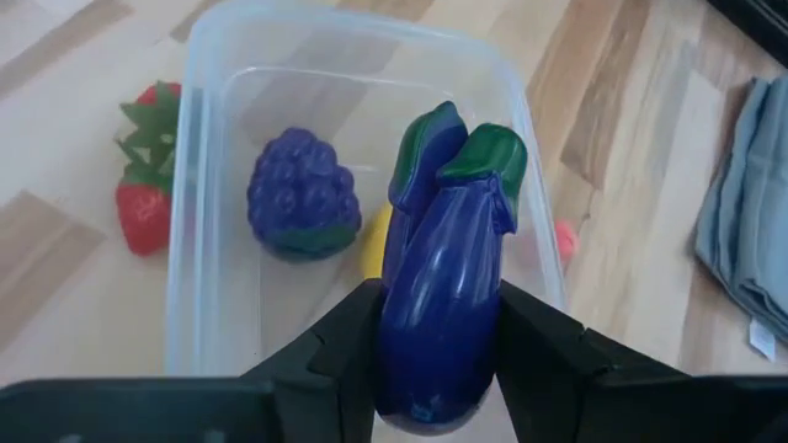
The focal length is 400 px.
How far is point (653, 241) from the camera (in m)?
0.281
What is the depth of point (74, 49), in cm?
18.7
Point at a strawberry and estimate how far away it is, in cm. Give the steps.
Location: (143, 191)
Edges: (137, 253), (150, 87)
Apparent size = sqrt((150 - 137)^2 + (253 - 87)^2) = 167 px
Physical size: about 7.0 cm
Depth = focal length * physical size / apparent size = 400 * 7.0 / 167 = 16.8 cm
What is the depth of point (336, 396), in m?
0.057
